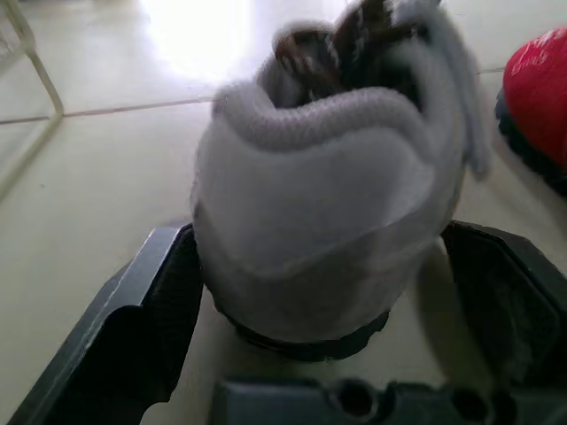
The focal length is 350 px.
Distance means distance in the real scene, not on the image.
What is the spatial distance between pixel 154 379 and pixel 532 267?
0.254 feet

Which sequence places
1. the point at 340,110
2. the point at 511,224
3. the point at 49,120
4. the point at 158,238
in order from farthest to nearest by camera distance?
1. the point at 49,120
2. the point at 511,224
3. the point at 158,238
4. the point at 340,110

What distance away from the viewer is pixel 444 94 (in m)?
0.061

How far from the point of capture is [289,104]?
0.069 m

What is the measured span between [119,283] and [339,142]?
4.7cm

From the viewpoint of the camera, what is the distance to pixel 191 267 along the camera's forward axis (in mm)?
81

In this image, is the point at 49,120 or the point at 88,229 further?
the point at 49,120

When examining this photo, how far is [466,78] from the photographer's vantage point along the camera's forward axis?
6.6 centimetres

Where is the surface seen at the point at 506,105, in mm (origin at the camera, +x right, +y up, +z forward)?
(95, 44, 143)

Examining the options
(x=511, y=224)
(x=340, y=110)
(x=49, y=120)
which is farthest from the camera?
(x=49, y=120)

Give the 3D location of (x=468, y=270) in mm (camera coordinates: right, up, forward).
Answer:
(46, -15, 84)

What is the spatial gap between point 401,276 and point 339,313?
0.015 m

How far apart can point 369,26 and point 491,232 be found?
5.2cm

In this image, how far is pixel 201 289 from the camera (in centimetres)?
8.7

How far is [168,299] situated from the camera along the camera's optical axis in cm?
6.8

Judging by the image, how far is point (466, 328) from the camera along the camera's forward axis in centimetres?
9.0

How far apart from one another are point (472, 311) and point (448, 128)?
0.049 m

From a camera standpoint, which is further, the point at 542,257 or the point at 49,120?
the point at 49,120

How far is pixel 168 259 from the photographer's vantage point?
70 mm

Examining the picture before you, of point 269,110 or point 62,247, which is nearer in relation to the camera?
point 269,110

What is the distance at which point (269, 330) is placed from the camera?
0.249 ft

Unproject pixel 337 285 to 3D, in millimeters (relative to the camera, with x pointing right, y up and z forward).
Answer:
(10, -14, 64)

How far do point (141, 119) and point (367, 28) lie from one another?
0.415 ft
